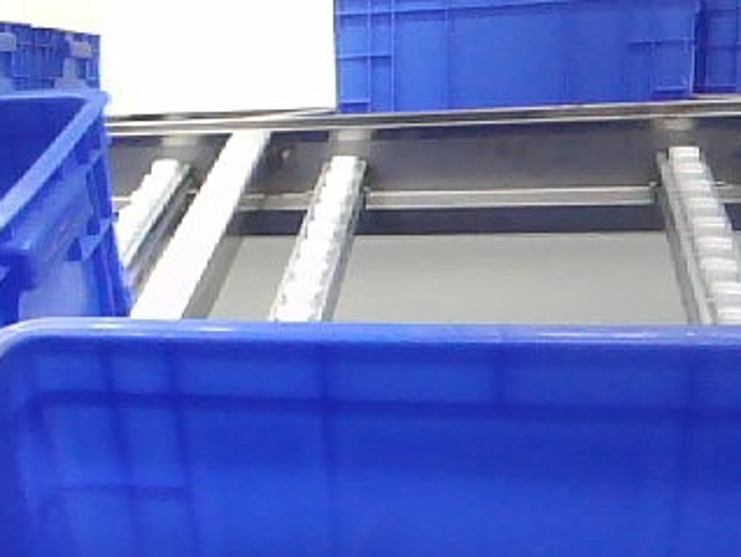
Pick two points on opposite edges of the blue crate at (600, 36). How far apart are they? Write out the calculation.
True span ≈ 42.1 cm
Edge pixels: (335, 49), (696, 32)
Span in pixels = √((696 - 335)² + (49 - 32)²) = 361 px
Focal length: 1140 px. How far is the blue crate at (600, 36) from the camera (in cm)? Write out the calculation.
Distance = focal length · true span / span in pixels = 1140 · 42.1 / 361 = 132.9 cm
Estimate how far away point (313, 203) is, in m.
1.04
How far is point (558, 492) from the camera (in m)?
0.47
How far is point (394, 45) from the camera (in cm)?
143.1
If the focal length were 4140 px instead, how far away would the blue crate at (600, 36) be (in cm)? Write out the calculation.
Distance = focal length · true span / span in pixels = 4140 · 42.1 / 361 = 482.8 cm
